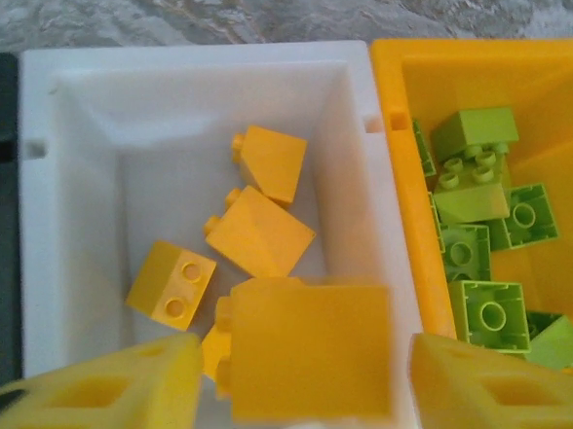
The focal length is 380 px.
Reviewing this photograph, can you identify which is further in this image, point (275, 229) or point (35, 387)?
point (275, 229)

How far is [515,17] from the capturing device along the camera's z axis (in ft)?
0.834

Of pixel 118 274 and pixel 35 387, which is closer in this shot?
pixel 35 387

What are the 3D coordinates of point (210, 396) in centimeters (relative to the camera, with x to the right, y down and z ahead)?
(-3.6, 8.7, 18.3)

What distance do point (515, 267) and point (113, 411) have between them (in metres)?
0.222

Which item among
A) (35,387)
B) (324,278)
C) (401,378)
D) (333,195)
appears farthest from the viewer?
(324,278)

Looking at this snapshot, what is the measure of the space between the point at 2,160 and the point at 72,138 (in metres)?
0.023

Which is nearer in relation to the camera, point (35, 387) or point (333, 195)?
point (35, 387)

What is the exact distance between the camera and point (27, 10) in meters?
0.211

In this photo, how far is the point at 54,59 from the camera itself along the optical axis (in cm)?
12.7

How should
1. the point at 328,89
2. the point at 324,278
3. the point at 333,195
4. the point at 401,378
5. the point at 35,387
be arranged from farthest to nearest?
the point at 324,278, the point at 333,195, the point at 328,89, the point at 401,378, the point at 35,387

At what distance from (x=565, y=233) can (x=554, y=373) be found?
158 mm

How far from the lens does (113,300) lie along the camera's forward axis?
6.40 inches

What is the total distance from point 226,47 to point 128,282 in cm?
11.7

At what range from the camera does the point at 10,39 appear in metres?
0.207

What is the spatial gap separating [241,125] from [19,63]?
0.282ft

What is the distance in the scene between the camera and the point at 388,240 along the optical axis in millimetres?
130

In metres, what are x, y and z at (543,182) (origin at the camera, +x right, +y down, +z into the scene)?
(0.140, -0.018, 0.201)

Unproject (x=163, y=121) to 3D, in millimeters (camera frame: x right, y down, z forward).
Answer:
(-53, -41, 167)

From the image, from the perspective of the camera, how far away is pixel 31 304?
0.112 m

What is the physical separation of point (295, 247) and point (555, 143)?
0.479 ft

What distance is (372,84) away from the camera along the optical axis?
14.0 centimetres

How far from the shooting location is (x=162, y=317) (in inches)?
6.27
